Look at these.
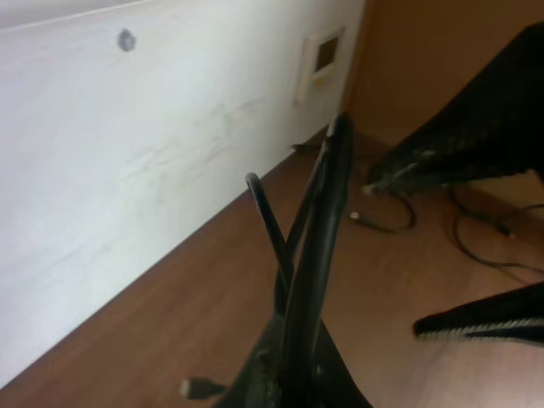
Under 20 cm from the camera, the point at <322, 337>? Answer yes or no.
Yes.
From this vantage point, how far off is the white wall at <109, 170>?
40.8 cm.
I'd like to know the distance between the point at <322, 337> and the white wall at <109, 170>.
38.2 cm.
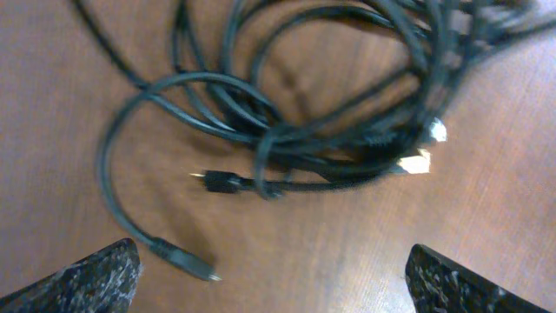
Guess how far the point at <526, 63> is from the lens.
15.5 cm.
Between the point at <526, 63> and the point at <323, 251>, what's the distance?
16.0 cm.
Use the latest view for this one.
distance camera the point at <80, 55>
18.8 cm.
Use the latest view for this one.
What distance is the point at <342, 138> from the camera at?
15.9 cm.
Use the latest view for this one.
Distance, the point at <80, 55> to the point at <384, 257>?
24.3 cm.
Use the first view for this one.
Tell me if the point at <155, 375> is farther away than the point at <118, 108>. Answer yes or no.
Yes.
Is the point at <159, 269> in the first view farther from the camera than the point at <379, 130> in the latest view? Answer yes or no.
Yes.
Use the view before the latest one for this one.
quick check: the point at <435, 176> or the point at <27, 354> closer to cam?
The point at <435, 176>.
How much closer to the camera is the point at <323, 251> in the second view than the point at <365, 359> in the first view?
30.8 cm.
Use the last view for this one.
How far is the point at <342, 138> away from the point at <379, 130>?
2.2 cm.
